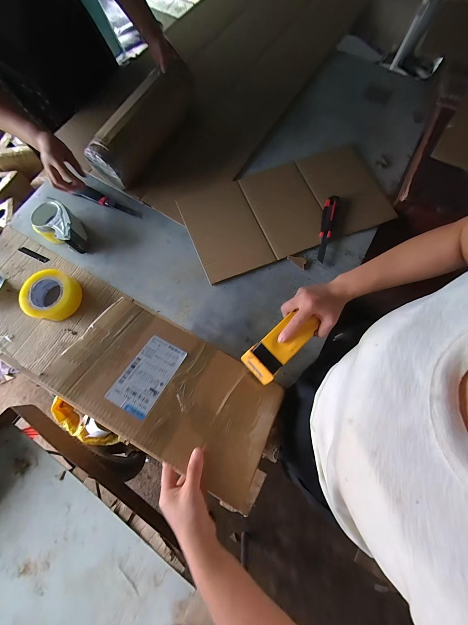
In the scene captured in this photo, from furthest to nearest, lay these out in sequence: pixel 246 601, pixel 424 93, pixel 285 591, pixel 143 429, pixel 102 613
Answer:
1. pixel 285 591
2. pixel 424 93
3. pixel 102 613
4. pixel 143 429
5. pixel 246 601

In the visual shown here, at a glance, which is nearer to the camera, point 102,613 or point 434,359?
point 434,359

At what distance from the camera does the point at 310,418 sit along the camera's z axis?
1.141ft

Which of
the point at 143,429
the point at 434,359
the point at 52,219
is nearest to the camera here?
the point at 434,359

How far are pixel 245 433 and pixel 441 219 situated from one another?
757 millimetres

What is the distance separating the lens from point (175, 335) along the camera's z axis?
1.475 feet

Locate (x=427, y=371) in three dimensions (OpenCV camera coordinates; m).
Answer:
(0.153, 0.047, 0.183)

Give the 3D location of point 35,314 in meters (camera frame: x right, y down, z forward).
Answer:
(-0.469, 0.006, 0.546)

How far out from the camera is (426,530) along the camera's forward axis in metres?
0.14

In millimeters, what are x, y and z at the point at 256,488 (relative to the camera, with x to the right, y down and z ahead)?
(48, 380, 497)

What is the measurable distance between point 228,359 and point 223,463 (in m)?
0.16

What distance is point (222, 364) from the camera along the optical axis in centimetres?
41.4

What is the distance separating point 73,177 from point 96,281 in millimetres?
275

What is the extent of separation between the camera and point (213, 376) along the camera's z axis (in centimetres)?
40.6

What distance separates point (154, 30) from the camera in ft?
2.00

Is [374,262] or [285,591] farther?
[285,591]

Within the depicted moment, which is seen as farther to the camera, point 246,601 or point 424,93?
point 424,93

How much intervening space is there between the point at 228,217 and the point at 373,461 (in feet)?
2.12

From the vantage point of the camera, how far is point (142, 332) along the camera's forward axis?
440mm

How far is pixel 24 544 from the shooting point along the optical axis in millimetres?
732

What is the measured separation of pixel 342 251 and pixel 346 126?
50.6 cm

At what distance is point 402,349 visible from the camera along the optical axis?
201mm

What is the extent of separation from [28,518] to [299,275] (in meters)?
1.16
